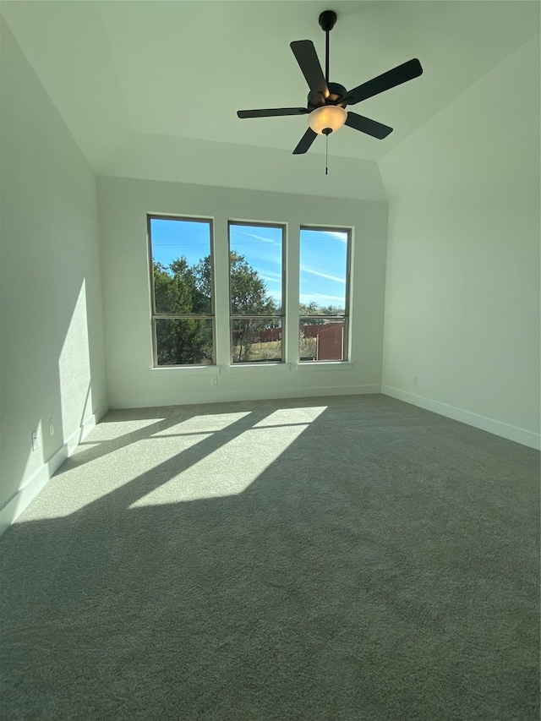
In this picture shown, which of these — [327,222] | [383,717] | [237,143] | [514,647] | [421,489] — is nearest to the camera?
[383,717]

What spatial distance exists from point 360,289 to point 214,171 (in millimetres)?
2658

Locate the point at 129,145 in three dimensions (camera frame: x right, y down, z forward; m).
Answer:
(-1.65, -2.51, 3.64)

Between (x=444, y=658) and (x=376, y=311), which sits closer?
(x=444, y=658)

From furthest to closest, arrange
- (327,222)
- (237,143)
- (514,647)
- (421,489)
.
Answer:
1. (327,222)
2. (237,143)
3. (421,489)
4. (514,647)

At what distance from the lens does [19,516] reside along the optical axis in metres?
1.92

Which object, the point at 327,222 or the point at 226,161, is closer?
the point at 226,161

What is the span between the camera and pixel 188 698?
990mm

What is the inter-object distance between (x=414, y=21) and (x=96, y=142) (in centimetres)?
310

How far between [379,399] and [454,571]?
10.8 ft

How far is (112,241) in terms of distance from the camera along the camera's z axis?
4.02 metres

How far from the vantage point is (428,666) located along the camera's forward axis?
1083 mm

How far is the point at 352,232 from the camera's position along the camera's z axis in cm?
481

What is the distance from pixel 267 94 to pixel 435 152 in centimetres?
201

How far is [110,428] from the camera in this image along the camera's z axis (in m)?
3.46

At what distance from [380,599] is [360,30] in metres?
3.63

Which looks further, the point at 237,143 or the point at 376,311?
the point at 376,311

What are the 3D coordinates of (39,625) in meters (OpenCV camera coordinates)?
(-0.92, 1.05, 1.23)

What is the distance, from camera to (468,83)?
280 centimetres

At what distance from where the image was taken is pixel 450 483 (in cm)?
230

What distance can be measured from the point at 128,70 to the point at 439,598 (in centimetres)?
421

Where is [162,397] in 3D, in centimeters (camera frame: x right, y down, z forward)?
(-152, 52, 438)

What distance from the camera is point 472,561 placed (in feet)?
5.10
